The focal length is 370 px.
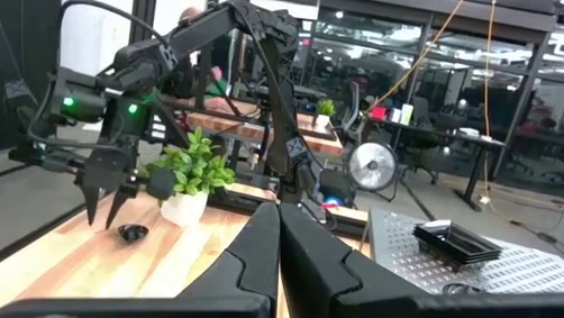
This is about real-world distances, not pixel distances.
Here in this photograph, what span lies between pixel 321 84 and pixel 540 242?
272.5 centimetres

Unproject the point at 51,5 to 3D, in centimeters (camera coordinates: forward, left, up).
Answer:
(319.3, 213.6, 142.7)

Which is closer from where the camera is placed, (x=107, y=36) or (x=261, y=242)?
(x=261, y=242)

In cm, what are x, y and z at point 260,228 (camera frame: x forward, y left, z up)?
(8.6, 0.5, -1.6)

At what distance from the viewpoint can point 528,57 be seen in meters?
4.447

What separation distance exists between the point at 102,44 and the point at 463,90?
161.37 inches

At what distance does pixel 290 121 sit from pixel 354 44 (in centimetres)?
406.8

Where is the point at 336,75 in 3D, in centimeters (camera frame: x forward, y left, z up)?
(453.0, -65.2, 101.1)

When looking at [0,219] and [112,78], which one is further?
[0,219]

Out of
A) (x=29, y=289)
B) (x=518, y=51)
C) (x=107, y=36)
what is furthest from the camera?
(x=518, y=51)

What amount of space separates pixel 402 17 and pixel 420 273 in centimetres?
460.1

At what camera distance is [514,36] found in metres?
4.408

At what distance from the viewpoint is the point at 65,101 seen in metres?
0.458

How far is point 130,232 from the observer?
570 mm

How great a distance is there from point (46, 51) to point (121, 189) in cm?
352.5

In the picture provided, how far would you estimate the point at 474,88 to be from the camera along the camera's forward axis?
14.848ft

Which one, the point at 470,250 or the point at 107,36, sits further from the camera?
the point at 107,36

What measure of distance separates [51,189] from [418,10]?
423.9 centimetres

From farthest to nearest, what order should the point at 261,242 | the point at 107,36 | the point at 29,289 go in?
the point at 107,36
the point at 29,289
the point at 261,242

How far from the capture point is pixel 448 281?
0.341 meters

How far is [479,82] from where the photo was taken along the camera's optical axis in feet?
14.769

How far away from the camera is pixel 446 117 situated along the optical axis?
14.414 feet

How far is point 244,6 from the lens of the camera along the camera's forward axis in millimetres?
600
